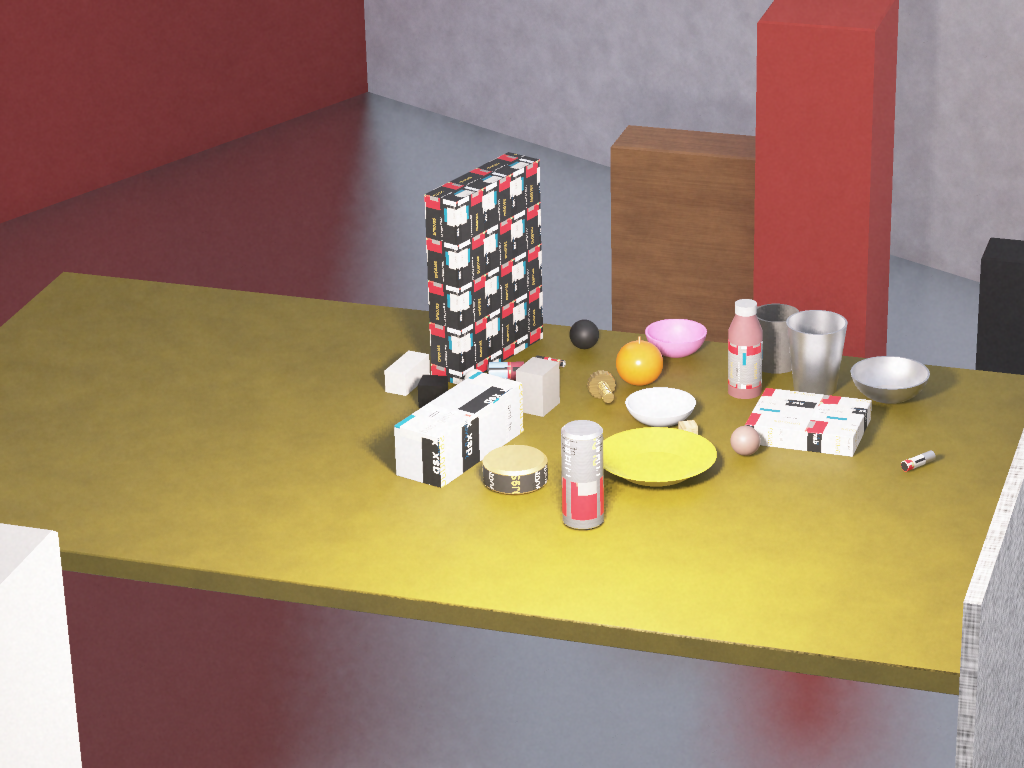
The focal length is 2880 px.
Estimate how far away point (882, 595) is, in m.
3.481
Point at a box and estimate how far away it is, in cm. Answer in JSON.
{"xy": [484, 266], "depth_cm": 401.6}
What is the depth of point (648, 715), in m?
4.995
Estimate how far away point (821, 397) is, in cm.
391.6
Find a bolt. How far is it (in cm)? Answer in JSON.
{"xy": [602, 385], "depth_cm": 397.5}
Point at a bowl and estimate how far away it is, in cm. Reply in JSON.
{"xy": [660, 406], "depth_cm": 395.4}
